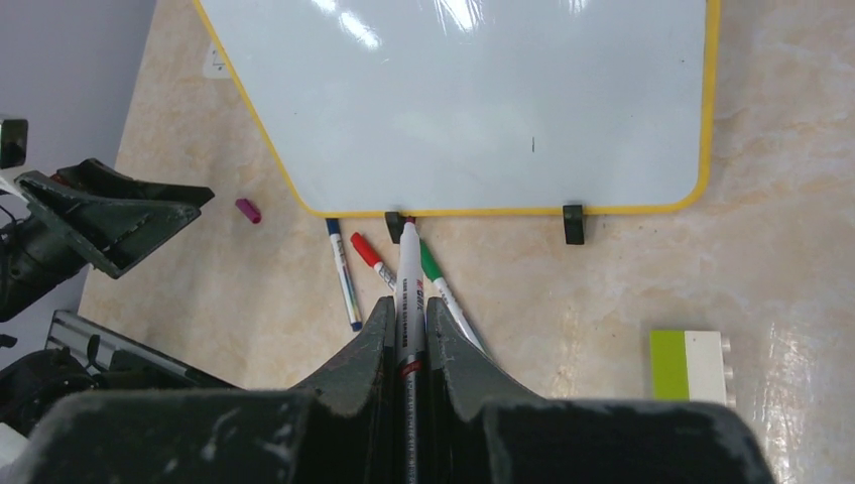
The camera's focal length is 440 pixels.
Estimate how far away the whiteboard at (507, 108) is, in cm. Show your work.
Physical span: about 34.6 cm
Edges: (250, 108), (711, 108)
Span in pixels = 711 - 250 = 461 px
Distance = focal length * physical span / span in pixels = 440 * 34.6 / 461 = 33.0 cm
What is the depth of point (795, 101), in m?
0.28
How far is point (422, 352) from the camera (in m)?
0.10
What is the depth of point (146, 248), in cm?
37.5
